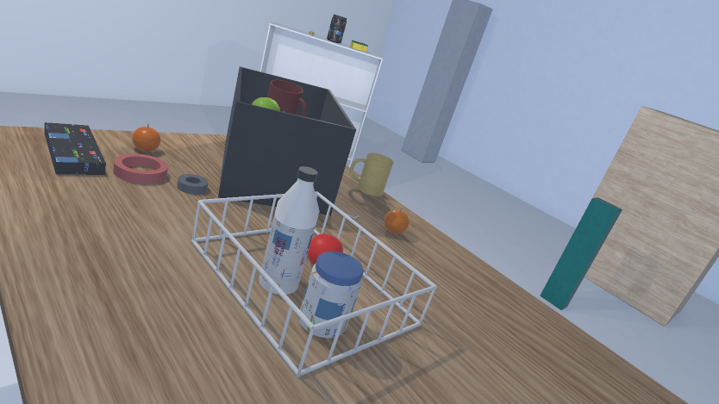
the mug near x=287, y=98 distance from viewpoint: 46.9 inches
depth at the jar near x=331, y=291: 26.0 inches
camera range to pixel x=435, y=393: 26.1 inches
nearer the camera, pixel x=260, y=247 or pixel x=592, y=321: pixel x=260, y=247
the mug near x=287, y=98 → the jar near x=331, y=291 length: 26.9 inches
farther from viewpoint pixel x=270, y=63 vs pixel x=117, y=329: pixel x=270, y=63
pixel x=325, y=260 depth from viewpoint: 26.9 inches
